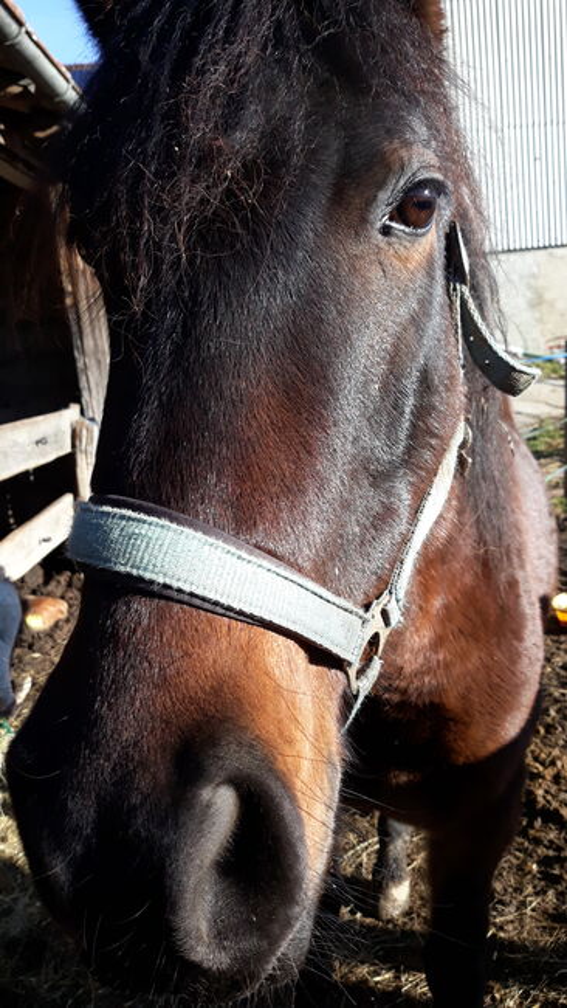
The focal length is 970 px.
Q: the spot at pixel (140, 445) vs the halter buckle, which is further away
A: The halter buckle
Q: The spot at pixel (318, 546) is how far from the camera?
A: Around 18.0 inches
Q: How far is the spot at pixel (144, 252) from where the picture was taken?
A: Around 18.2 inches
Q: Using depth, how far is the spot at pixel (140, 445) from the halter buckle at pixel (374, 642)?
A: Around 7.2 inches
